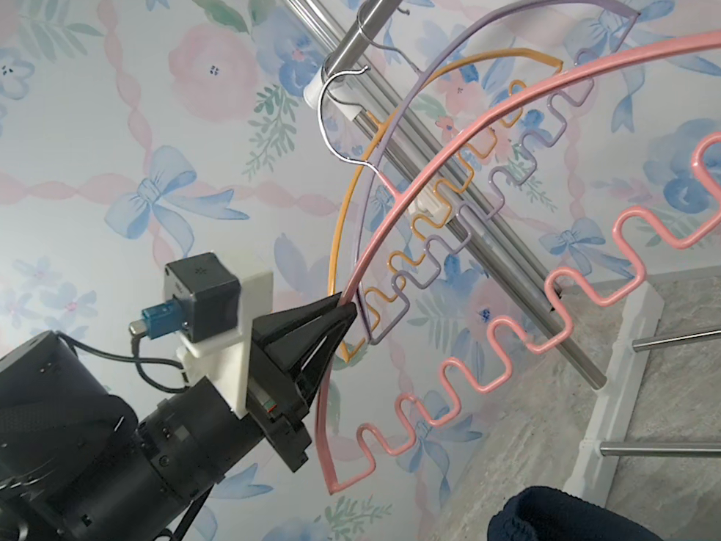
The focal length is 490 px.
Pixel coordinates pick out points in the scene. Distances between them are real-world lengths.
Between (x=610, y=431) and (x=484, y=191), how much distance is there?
49.4cm

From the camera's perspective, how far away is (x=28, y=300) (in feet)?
2.187

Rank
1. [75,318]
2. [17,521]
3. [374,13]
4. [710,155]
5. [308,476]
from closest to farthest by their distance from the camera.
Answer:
[17,521] → [374,13] → [710,155] → [75,318] → [308,476]

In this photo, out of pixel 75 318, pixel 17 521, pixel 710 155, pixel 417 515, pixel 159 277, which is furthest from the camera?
pixel 417 515

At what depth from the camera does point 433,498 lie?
0.867 metres

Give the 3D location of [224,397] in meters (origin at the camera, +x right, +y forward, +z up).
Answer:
(-0.078, 0.299, -0.071)

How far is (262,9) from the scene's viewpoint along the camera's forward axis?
86.2cm

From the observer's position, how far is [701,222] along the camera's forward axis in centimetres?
67.5

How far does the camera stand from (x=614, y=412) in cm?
60.7

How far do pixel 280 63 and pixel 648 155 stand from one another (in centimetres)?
59.3

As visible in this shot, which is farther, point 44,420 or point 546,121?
point 546,121

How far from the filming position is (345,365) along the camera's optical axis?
32.67 inches

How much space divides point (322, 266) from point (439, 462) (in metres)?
0.397

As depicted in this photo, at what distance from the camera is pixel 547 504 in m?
0.404

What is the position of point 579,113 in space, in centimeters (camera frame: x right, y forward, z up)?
(32.0, 69.6, 21.1)

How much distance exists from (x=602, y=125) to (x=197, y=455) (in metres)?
0.658

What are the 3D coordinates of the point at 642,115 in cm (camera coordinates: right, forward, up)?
(38.1, 63.4, 19.3)

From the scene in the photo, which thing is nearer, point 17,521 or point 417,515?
point 17,521

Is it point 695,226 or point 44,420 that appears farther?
point 695,226

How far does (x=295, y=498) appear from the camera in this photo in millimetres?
772

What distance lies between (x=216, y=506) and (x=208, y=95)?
1.877 feet

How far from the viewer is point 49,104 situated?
70.2 centimetres

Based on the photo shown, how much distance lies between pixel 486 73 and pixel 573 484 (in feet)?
1.846
